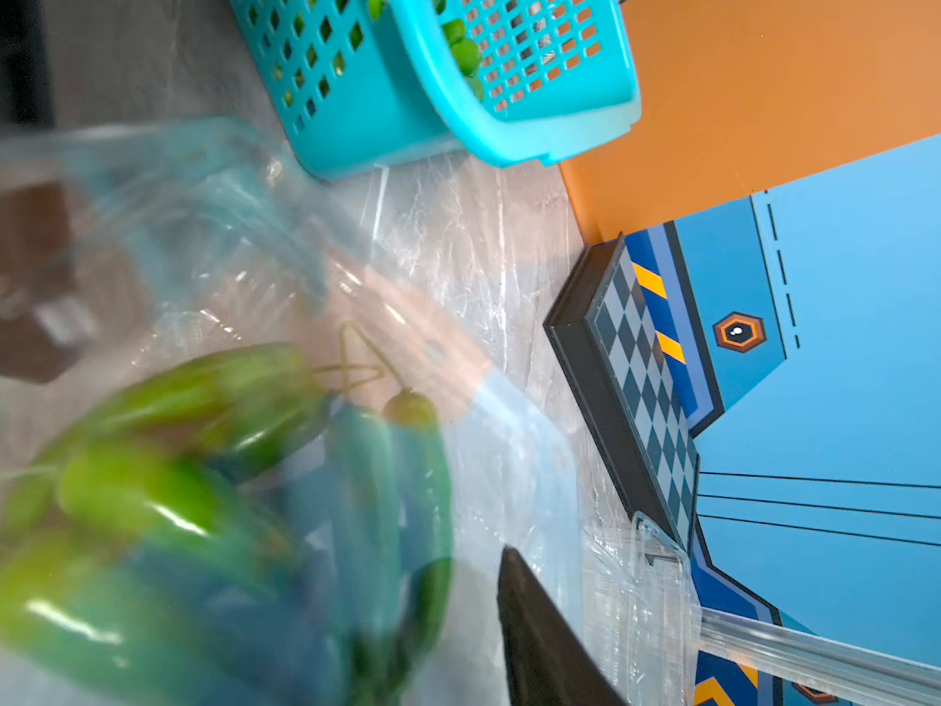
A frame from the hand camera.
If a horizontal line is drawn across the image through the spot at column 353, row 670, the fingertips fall above it.
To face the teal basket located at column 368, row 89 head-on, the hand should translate 1.9 cm left and 10.2 cm up.
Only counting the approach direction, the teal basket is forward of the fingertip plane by 11.1 cm.
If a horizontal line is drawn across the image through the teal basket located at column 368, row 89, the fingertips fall below it.
